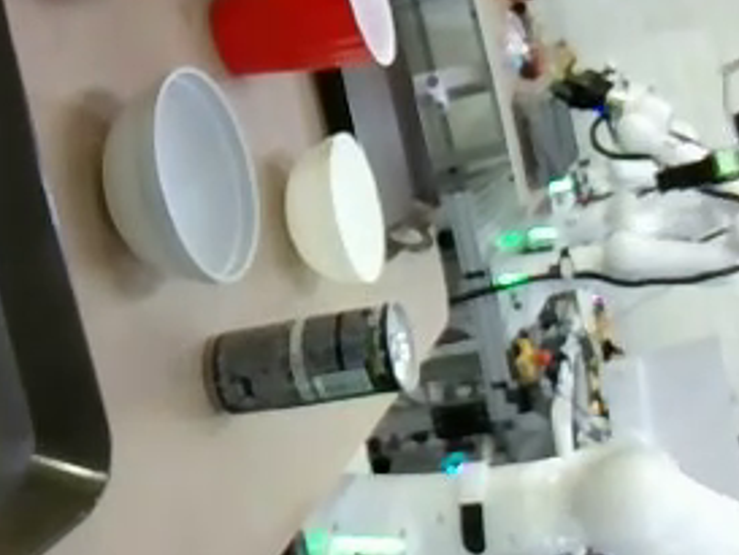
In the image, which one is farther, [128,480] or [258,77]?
[258,77]

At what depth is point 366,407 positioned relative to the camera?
0.800 m

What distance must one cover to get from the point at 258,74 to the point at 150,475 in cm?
29.1

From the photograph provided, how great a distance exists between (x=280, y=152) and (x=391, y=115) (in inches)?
10.35

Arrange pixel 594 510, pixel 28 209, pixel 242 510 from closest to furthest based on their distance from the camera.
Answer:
pixel 28 209, pixel 242 510, pixel 594 510

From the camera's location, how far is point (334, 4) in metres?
0.567

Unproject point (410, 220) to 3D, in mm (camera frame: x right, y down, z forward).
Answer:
(40, -54, 944)

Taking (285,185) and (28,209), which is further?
(285,185)

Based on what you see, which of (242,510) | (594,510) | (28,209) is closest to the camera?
(28,209)

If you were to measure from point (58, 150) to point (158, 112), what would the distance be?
0.169ft

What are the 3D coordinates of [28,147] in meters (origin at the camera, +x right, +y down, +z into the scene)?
(-0.139, -0.054, 0.384)

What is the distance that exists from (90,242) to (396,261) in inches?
19.91

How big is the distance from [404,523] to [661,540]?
28.3cm

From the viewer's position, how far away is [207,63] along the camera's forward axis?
0.611m

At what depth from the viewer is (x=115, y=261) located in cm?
47.9

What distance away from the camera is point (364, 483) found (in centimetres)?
112.4

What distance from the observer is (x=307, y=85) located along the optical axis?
78.6 centimetres

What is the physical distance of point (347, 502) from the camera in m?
1.106

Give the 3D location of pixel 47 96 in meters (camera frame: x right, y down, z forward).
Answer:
(-0.151, -0.087, 0.442)

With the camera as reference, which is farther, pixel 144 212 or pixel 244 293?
pixel 244 293

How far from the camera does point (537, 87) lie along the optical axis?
2758mm

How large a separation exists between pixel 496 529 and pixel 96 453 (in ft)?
2.374

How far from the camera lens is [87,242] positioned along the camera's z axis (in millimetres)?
457
